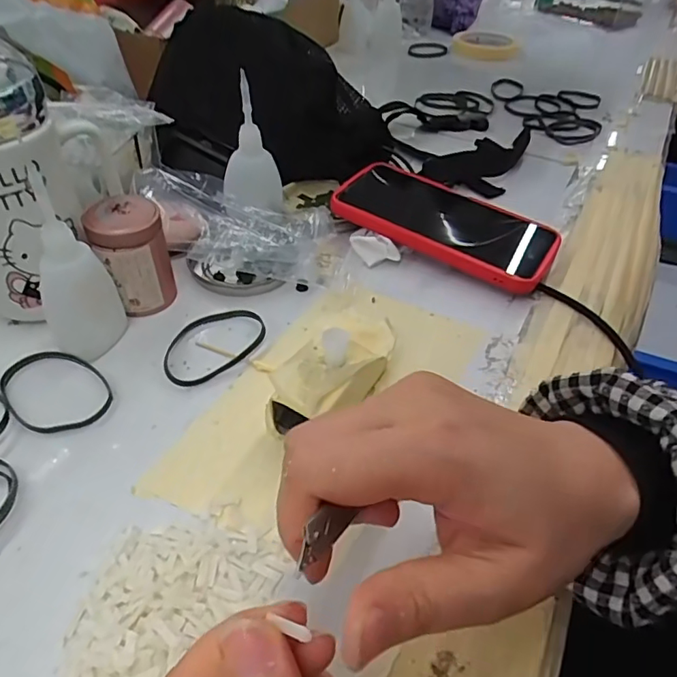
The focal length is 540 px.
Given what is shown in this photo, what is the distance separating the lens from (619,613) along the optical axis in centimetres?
20.4

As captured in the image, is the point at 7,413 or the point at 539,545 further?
the point at 7,413

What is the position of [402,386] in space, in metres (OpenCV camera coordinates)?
(0.024, 0.018, 0.202)

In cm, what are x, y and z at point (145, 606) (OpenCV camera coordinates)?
(-7.7, 10.7, 21.3)

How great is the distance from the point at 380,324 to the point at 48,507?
0.191 meters

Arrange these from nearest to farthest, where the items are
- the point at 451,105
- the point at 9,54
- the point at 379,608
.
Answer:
the point at 379,608 → the point at 9,54 → the point at 451,105

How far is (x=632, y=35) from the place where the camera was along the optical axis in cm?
100.7

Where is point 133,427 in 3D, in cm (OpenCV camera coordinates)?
(-11.1, 4.8, 29.0)

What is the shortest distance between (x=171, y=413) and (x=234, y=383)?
0.039 metres

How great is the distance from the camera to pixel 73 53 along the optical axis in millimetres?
446

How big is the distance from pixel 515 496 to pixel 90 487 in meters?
0.205

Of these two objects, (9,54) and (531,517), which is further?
(9,54)

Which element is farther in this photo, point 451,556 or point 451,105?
point 451,105

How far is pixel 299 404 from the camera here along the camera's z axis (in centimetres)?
25.9

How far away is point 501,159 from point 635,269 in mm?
170

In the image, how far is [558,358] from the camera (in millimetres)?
336

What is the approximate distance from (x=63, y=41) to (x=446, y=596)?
19.62 inches

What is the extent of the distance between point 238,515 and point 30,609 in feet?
0.295

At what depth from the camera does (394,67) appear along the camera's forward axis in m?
0.847

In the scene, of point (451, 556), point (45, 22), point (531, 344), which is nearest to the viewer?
point (451, 556)

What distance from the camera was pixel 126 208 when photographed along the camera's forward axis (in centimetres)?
32.7

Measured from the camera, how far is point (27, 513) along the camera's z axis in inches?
9.87

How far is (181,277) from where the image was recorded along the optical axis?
0.376 metres
